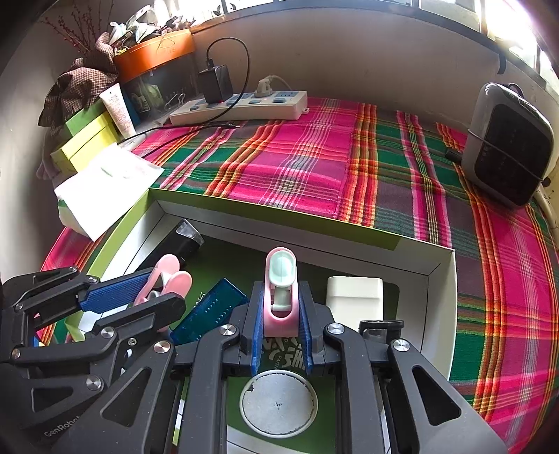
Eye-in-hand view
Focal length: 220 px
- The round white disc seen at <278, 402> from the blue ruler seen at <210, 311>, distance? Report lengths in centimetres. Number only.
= 6.7
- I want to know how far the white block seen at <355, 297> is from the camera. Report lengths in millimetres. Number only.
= 106
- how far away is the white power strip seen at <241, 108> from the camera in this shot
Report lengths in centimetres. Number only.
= 29.1
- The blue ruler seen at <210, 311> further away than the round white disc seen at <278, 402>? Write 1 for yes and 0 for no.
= 1
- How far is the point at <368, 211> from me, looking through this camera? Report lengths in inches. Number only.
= 6.6
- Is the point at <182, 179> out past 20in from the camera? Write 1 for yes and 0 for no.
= 0
